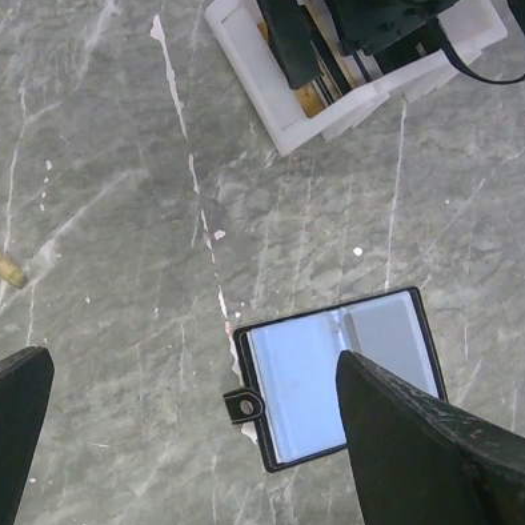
> How big is the sideways gap from the hand to the white box at (473, 25), and which way? Answer in cm. Answer in JSON. Count right as positive.
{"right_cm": 18.3}
> Looking down the gripper's axis, how far ahead of the tips is the white box at (473, 25)? Answer in cm. Answer in JSON.
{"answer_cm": 31.1}
